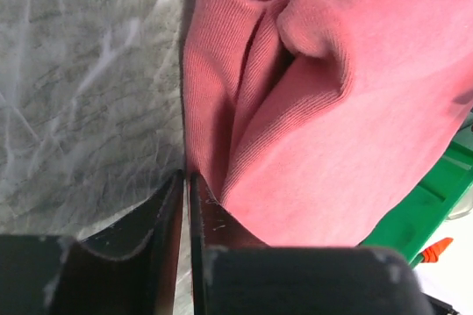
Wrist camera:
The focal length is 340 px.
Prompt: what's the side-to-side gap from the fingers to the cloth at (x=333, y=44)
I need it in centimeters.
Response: Looks like 4 cm right.

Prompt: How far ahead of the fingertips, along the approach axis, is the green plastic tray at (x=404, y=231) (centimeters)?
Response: Looks like 11 cm.

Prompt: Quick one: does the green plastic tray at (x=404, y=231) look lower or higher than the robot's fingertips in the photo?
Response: The green plastic tray at (x=404, y=231) is lower in the photo.

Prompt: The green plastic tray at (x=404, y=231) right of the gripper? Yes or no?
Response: Yes

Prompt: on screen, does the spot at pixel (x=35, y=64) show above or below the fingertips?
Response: The spot at pixel (x=35, y=64) appears above the fingertips in the 2D image.

